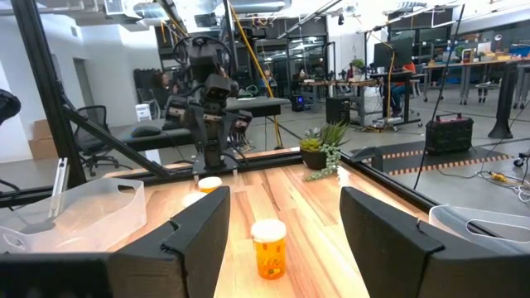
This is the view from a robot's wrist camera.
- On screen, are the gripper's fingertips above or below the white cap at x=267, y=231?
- The gripper's fingertips appear above the white cap at x=267, y=231 in the photo.
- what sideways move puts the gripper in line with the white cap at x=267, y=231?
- From here, 0.5 centimeters left.
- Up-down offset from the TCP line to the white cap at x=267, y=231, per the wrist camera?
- 16.6 centimeters down in the wrist view.
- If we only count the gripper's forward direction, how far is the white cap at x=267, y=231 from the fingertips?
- The white cap at x=267, y=231: 19.4 centimeters.
